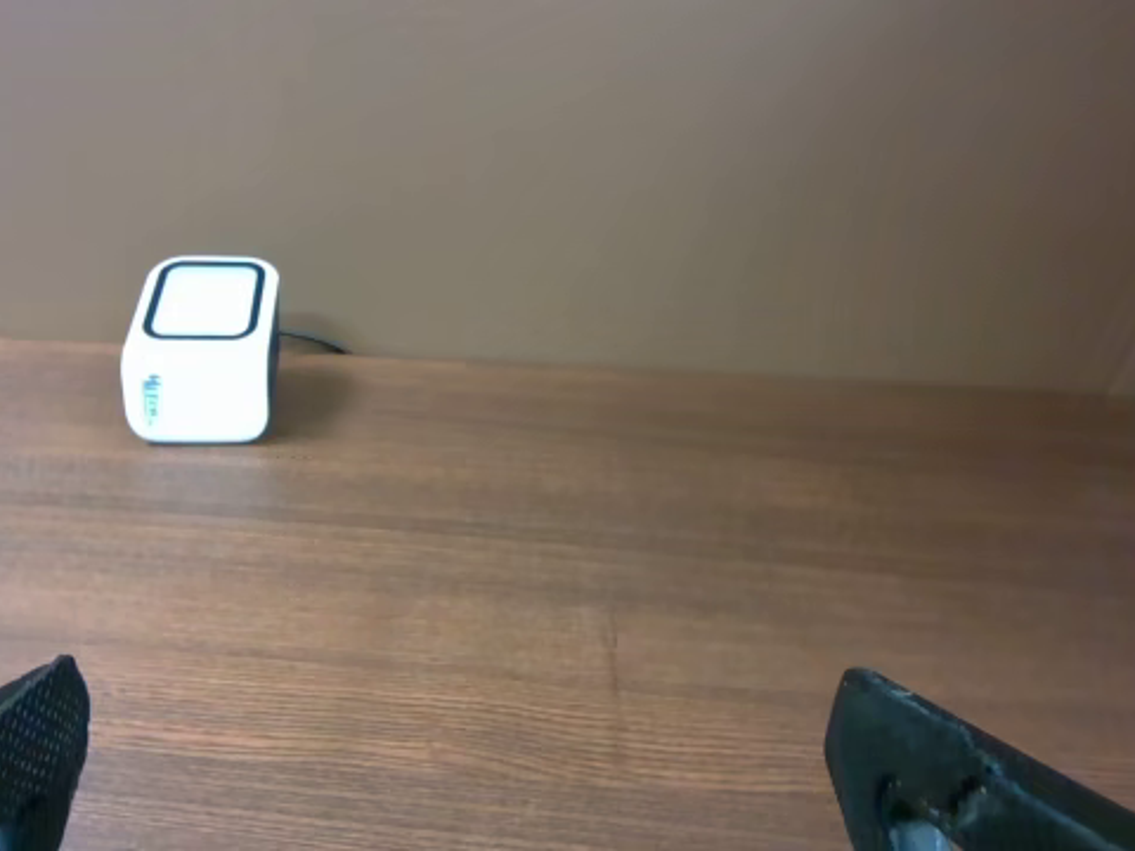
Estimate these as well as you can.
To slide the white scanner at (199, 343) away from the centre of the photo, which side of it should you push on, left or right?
right

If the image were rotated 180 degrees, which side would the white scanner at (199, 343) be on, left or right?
right

